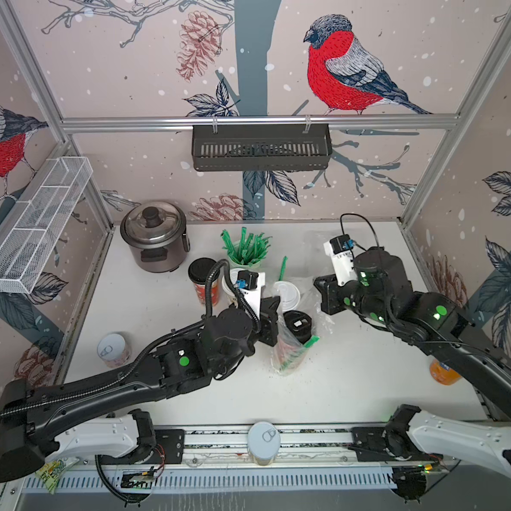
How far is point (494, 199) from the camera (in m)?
0.805
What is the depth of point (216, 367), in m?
0.534
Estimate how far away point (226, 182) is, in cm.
115.3
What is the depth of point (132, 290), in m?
1.064
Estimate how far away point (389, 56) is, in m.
0.844
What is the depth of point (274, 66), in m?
0.866
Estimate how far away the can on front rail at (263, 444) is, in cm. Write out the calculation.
True size ≈ 7.7 cm
Opposite edges: (246, 444), (280, 444)
Apparent size = 280 − 246 = 34 px
Focal length ≈ 310 px
Distance = focal length × true size / apparent size = 310 × 7.7 / 34 = 70.2 cm
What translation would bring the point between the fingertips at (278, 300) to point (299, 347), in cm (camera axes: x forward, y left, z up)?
-0.7, -4.4, -9.9
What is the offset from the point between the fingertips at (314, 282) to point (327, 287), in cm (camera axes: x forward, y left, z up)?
-11.1, 0.2, 0.2
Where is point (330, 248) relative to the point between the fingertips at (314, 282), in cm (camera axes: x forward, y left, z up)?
-8.9, -1.0, 7.6
